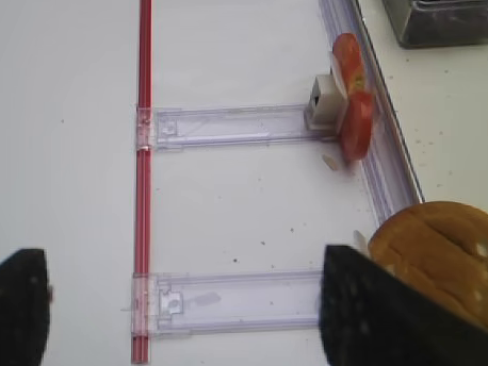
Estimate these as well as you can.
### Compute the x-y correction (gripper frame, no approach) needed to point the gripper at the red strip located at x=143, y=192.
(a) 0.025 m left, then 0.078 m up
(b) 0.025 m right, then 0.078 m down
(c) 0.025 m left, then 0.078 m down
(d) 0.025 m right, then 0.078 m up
c

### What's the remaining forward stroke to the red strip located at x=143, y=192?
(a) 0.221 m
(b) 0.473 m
a

